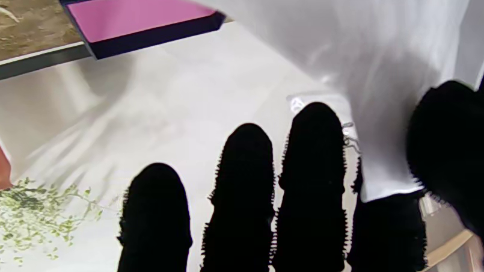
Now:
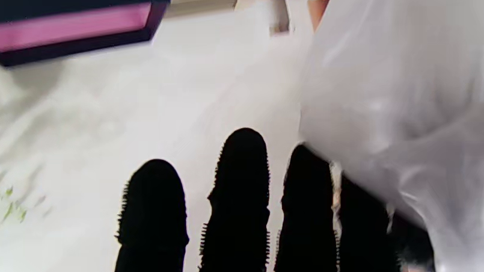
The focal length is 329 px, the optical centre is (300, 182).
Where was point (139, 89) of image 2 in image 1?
[197, 91]
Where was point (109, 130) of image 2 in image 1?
[172, 130]
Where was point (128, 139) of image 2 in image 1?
[189, 138]
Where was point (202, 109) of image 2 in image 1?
[255, 106]
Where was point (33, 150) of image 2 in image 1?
[107, 152]
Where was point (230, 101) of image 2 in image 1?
[281, 97]
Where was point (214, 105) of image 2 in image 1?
[266, 102]
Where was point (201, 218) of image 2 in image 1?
hidden
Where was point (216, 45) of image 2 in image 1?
[265, 44]
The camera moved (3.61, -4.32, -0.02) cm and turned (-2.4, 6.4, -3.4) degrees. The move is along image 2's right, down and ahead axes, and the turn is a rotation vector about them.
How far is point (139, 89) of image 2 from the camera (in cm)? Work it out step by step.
In image 1: (197, 91)
Lens distortion: small
Without the rotation = (197, 91) rotated by (2.4, -6.4, 3.4) degrees = (160, 64)
Shift in y = 64 - 89 = -25 px
Pixels from centre = 64 - 182 = -118 px
Depth = (focal length * move down - pixels from centre * move ahead) / shift = (329 * (-4.32) - (-118) * (-0.02)) / (-25) = (-1421.28 - 2.36) / (-25) = -1423.64 / (-25) = 56.9 cm
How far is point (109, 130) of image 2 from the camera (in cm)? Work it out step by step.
In image 1: (172, 130)
Lens distortion: small
Without the rotation = (172, 130) rotated by (2.4, -6.4, 3.4) degrees = (130, 104)
Shift in y = 104 - 130 = -26 px
Pixels from centre = 104 - 182 = -78 px
Depth = (focal length * move down - pixels from centre * move ahead) / shift = (329 * (-4.32) - (-78) * (-0.02)) / (-26) = (-1421.28 - 1.56) / (-26) = -1422.84 / (-26) = 54.7 cm
